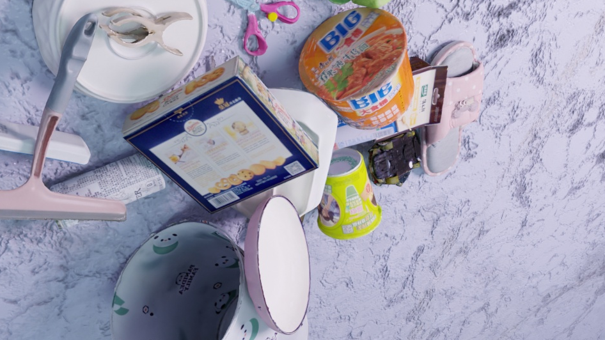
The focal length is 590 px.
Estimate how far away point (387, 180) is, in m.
1.03
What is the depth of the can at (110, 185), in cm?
77.2
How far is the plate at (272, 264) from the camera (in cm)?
81.9
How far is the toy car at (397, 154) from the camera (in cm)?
99.0
